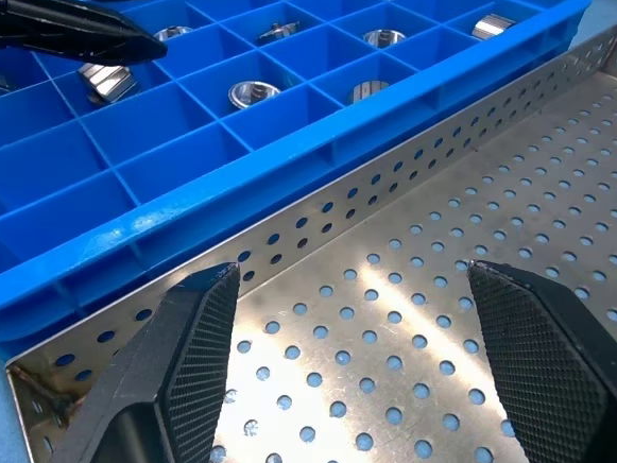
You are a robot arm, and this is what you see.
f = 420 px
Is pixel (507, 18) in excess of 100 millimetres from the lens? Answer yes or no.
Yes.
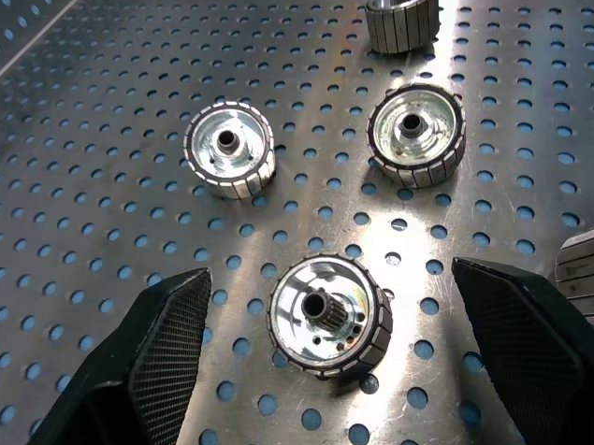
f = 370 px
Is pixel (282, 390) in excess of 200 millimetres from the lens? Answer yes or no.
No.
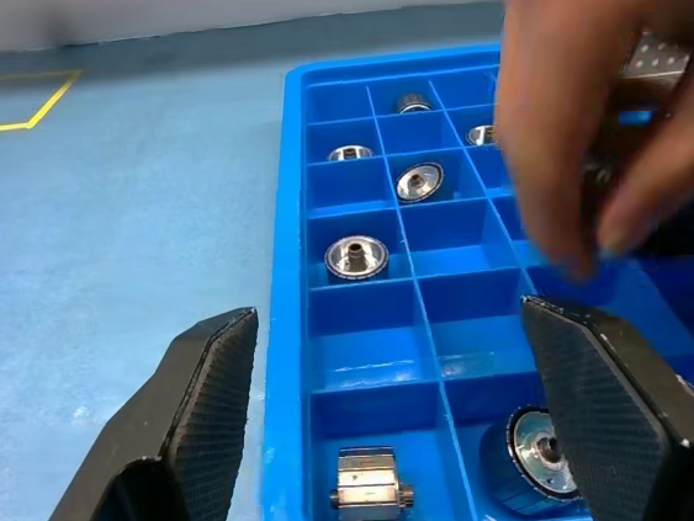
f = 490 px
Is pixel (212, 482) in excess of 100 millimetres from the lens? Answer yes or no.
No.
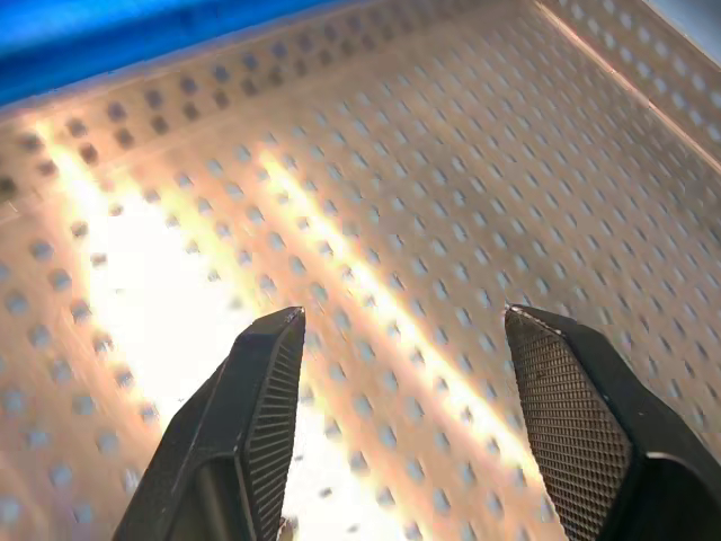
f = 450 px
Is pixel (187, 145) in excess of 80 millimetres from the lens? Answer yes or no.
Yes.
